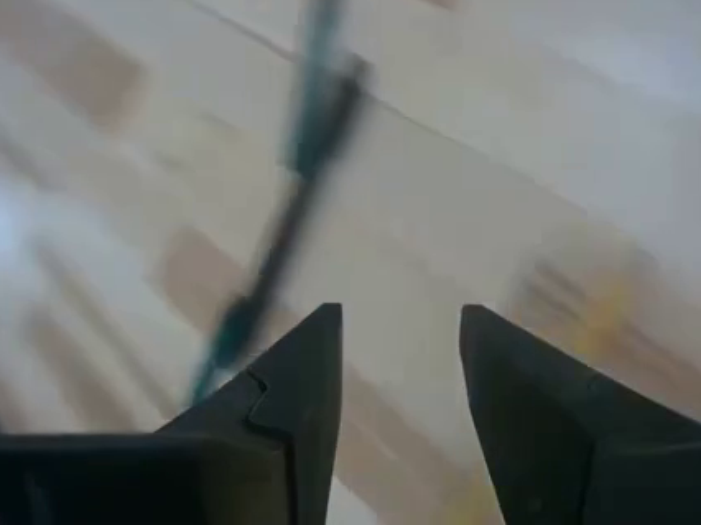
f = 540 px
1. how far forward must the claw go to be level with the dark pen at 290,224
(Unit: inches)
around 5.0 inches
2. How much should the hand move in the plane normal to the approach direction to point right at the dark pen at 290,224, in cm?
3.8 centimetres to the left / 2.3 centimetres down
